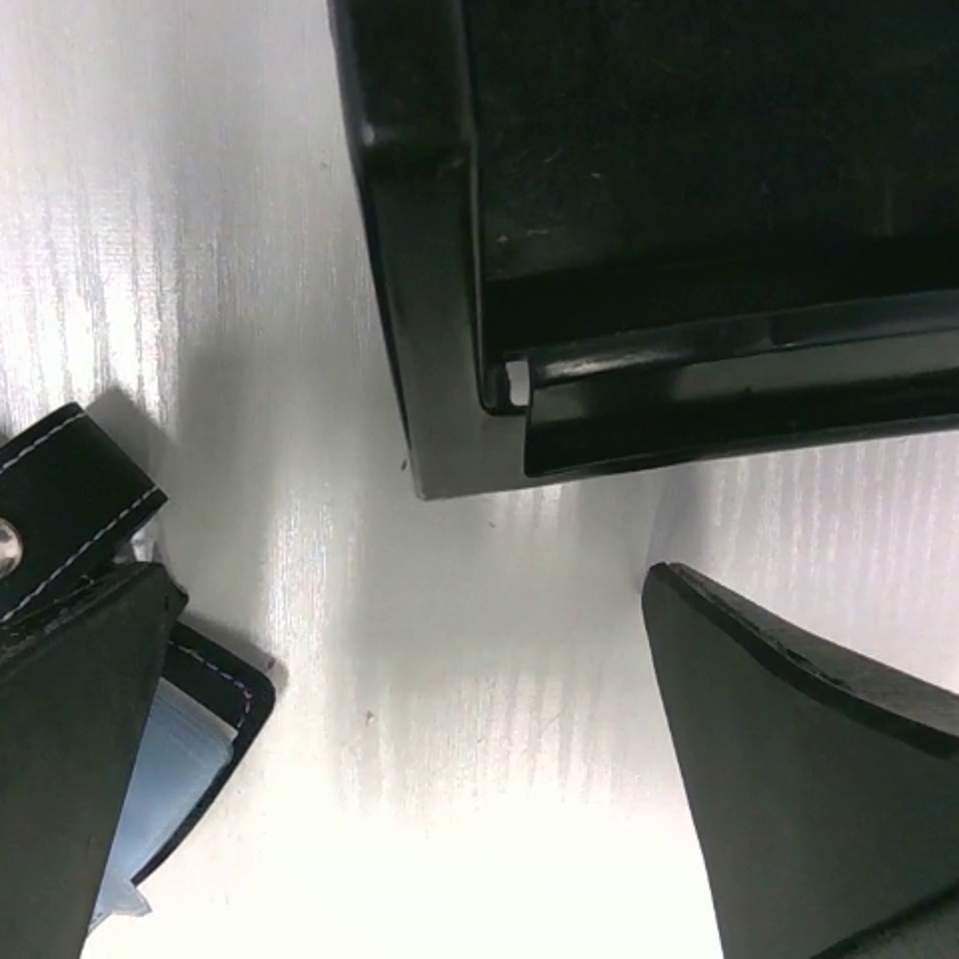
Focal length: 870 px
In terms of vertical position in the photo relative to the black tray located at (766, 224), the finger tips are further down.
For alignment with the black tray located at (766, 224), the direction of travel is right.
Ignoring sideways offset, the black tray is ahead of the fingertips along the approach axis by 1.4 inches.
